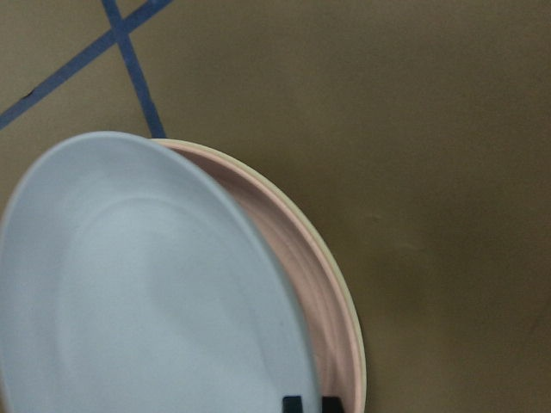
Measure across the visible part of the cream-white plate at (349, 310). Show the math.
Actual span ≈ 14.2 cm
Opposite edges: (209, 148), (366, 382)
Apparent span = sqrt((366 - 209)^2 + (382 - 148)^2) = 282 px
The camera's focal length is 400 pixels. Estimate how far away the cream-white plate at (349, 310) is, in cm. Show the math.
Distance = focal length * actual span / apparent span = 400 * 14.2 / 282 = 20.1 cm
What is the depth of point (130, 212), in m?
0.212
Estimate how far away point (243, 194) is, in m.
0.204
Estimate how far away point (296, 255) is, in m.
0.201
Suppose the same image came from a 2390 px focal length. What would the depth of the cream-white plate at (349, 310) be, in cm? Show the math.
Distance = focal length * actual span / apparent span = 2390 * 14.2 / 282 = 120.3 cm
